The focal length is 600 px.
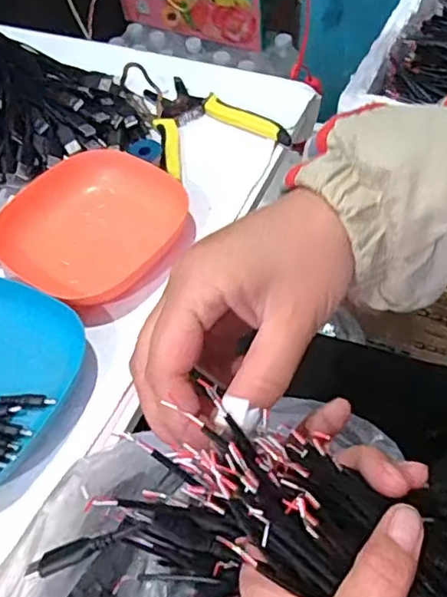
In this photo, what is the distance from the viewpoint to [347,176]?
10.40 inches

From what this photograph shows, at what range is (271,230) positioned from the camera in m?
0.260

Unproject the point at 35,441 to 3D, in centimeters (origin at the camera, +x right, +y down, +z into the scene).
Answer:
(-11.8, 8.8, 40.0)

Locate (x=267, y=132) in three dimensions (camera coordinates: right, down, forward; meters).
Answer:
(0.040, -0.153, 0.534)

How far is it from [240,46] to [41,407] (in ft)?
2.863

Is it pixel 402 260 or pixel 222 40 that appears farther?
pixel 222 40

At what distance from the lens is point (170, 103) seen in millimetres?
568

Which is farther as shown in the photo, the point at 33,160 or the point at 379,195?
the point at 33,160

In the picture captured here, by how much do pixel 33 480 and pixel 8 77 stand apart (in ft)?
1.294

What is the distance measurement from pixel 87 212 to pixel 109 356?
0.140m

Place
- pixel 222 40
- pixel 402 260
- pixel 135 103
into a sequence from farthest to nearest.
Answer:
pixel 222 40 > pixel 135 103 > pixel 402 260

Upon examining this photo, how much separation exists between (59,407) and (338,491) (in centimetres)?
21.4

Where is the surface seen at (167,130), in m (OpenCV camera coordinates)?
(-0.053, -0.160, 0.553)

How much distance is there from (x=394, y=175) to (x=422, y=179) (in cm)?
1.2

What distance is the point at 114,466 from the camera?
344 mm

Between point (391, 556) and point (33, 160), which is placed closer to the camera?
point (391, 556)

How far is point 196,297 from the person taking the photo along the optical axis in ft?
0.822

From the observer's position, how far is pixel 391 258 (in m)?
0.279

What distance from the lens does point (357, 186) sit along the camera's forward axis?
10.35 inches

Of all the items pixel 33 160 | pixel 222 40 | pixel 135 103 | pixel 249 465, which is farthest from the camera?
pixel 222 40

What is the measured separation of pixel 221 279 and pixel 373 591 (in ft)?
0.421

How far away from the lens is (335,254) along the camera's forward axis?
26.2cm

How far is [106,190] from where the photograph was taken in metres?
0.509
